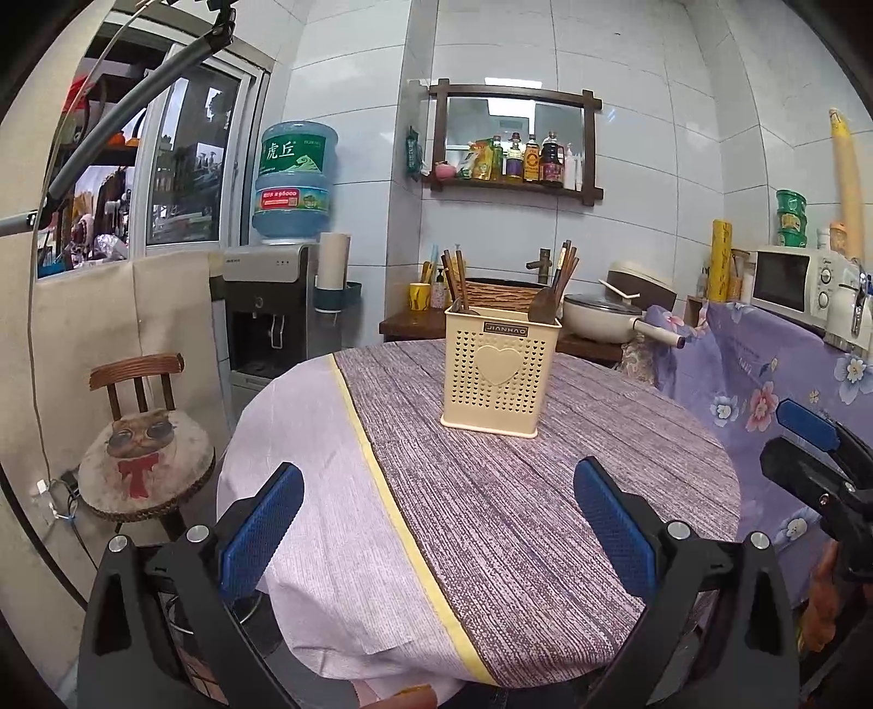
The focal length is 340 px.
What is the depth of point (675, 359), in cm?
82.9
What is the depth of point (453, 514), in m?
0.29
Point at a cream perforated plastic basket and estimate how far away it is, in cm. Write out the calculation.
Pixel: (498, 355)
Edge pixels: (445, 364), (548, 378)
Apparent size = √((548 − 445)² + (378 − 364)²) = 104 px
Real size ≈ 13.0 cm
Distance = focal length × real size ÷ apparent size = 340 × 13.0 ÷ 104 = 42.5 cm
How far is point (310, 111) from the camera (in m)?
0.94
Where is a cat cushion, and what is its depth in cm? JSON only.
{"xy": [156, 442], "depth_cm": 46.4}
